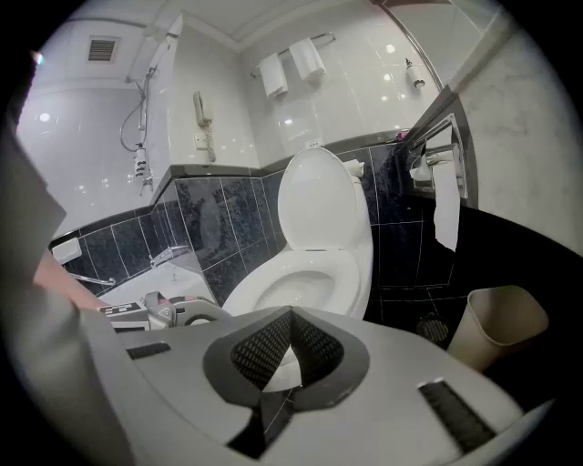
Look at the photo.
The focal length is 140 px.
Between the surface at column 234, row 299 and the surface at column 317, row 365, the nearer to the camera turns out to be the surface at column 317, row 365.
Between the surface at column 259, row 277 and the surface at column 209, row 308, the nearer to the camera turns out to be the surface at column 209, row 308.
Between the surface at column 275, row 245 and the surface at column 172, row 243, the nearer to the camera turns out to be the surface at column 172, row 243.
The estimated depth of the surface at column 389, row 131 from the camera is 19.1 inches.
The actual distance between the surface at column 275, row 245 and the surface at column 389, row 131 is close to 38.4 inches.
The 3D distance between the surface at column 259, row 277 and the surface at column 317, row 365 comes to 16.1 inches.
